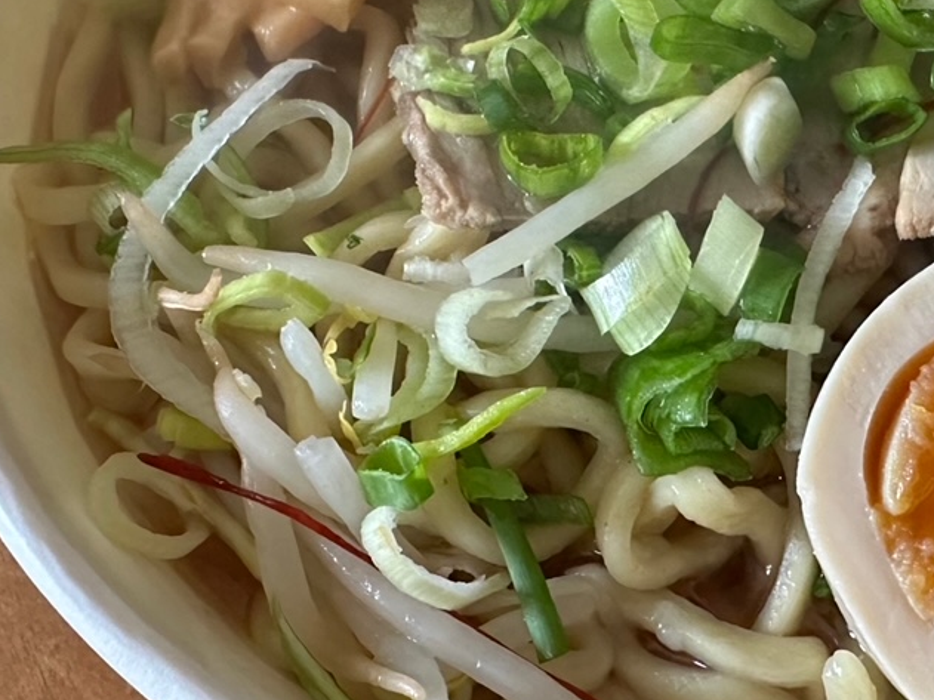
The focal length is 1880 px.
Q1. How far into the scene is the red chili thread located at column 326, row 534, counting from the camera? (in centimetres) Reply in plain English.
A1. The red chili thread located at column 326, row 534 sits about 17.7 cm away.

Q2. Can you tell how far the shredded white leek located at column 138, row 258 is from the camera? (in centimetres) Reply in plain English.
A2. It's 18.3 cm away.

